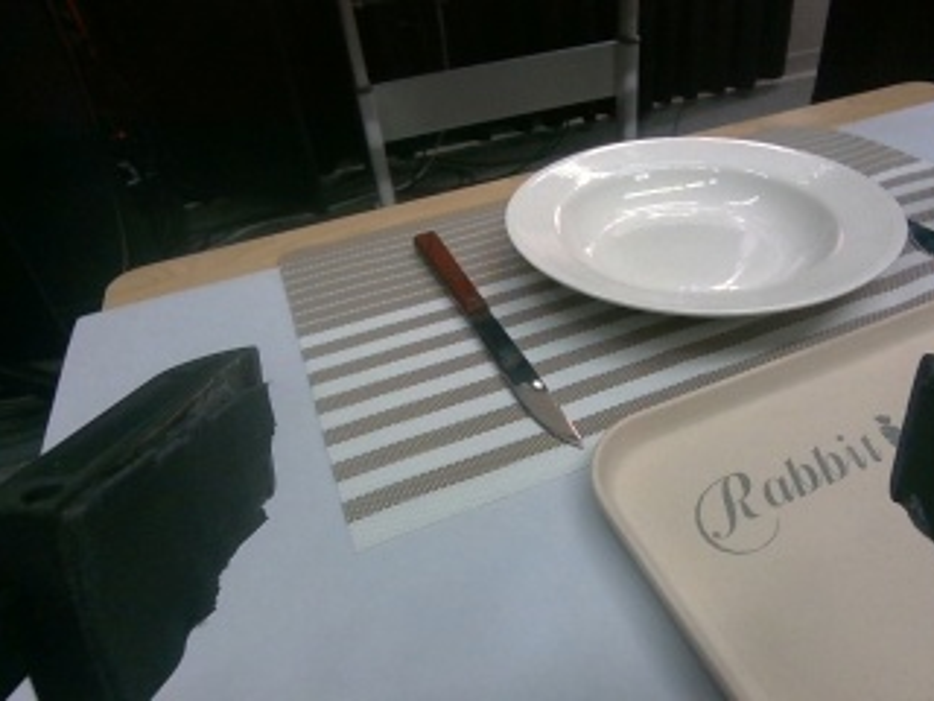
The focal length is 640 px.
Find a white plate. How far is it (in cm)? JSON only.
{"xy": [696, 226], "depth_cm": 39.6}
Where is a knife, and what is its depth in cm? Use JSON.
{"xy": [529, 387], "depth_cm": 29.6}
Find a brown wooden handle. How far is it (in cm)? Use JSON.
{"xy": [430, 246], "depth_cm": 39.5}
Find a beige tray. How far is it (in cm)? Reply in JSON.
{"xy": [807, 591], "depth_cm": 20.5}
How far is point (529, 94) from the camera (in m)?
1.80
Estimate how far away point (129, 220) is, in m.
1.35
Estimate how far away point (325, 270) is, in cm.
40.1
